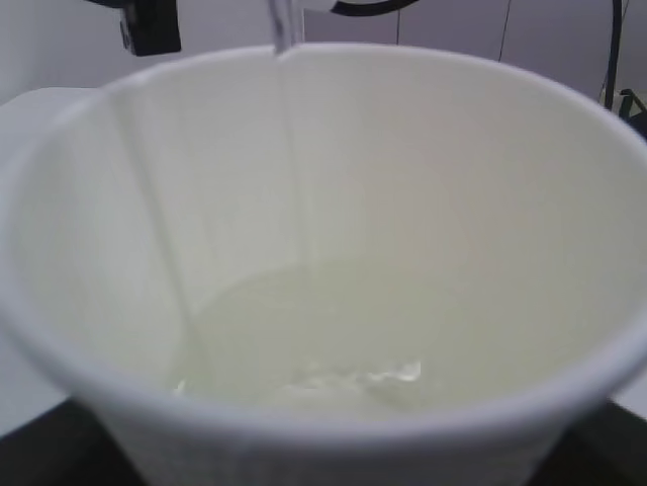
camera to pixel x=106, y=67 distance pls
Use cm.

About 64 centimetres.

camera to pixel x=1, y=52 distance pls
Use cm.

About 56 centimetres.

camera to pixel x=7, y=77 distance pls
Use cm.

About 58 centimetres.

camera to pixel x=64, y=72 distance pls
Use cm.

About 62 centimetres.

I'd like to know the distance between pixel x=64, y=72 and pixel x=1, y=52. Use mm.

That's roughly 70 millimetres.

